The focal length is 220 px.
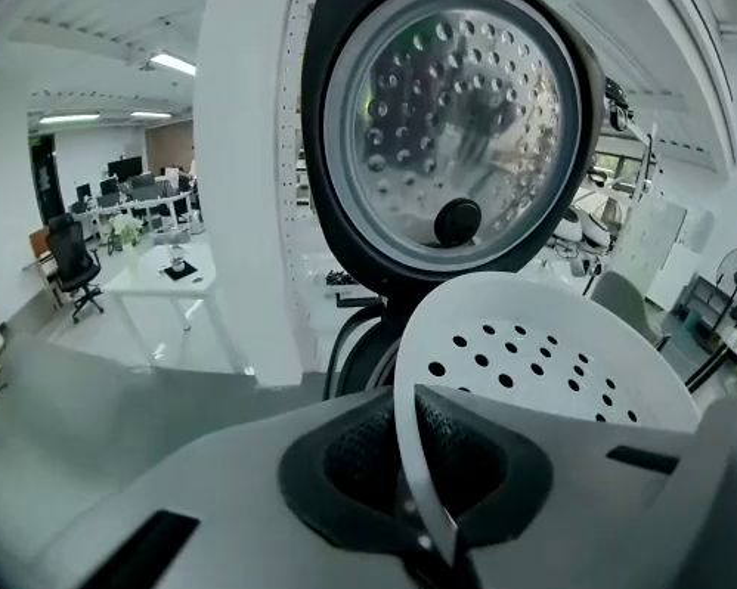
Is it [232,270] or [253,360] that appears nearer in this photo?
[232,270]

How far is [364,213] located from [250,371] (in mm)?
1339

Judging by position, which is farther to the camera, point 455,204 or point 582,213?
point 582,213

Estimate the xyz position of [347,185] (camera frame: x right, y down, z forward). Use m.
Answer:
(-0.015, -0.070, 0.136)

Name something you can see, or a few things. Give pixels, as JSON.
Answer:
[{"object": "tray", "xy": [560, 353]}]

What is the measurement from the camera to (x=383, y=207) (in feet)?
0.513

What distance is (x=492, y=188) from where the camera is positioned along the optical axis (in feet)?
0.538

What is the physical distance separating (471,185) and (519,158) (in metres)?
0.054

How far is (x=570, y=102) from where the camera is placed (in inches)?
4.11

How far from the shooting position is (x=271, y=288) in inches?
33.59

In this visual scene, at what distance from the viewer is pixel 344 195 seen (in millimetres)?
138

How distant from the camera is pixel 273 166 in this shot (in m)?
0.644

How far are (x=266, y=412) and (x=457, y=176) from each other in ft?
4.213

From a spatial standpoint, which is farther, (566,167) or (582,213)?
(582,213)

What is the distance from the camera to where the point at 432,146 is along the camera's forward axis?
0.135 meters

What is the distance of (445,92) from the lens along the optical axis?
0.358 feet

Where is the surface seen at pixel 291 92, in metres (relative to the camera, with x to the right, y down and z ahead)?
(-0.261, -0.614, 0.533)

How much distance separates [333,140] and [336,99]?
0.024 m
